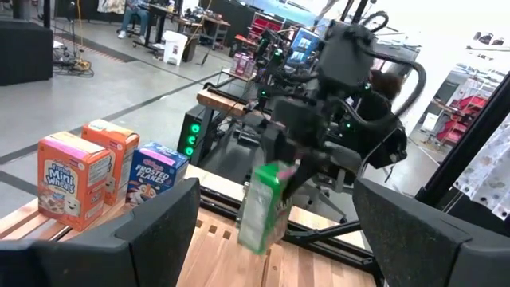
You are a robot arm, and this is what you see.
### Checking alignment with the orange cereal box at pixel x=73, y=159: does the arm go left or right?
left

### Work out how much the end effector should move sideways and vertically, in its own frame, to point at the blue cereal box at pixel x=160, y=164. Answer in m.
left 0.152 meters, down 0.099 meters

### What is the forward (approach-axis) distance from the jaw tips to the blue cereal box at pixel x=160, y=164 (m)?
~0.248 meters

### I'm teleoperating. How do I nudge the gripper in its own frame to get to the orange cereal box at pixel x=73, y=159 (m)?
left 0.242 meters, down 0.072 meters, forward 0.200 meters

